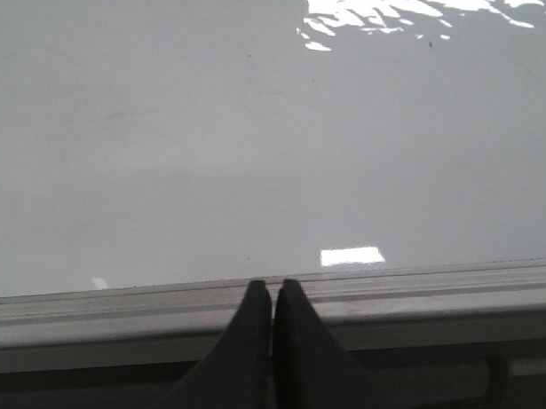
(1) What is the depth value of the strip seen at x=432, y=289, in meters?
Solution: about 0.18 meters
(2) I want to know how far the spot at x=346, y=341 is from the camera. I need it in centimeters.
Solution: about 19 centimeters
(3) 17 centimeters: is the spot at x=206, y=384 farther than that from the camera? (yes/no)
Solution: no
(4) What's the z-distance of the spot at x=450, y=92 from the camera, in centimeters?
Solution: about 19 centimeters
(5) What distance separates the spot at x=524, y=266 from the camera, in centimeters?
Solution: about 18 centimeters
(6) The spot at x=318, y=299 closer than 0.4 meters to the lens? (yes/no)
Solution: yes
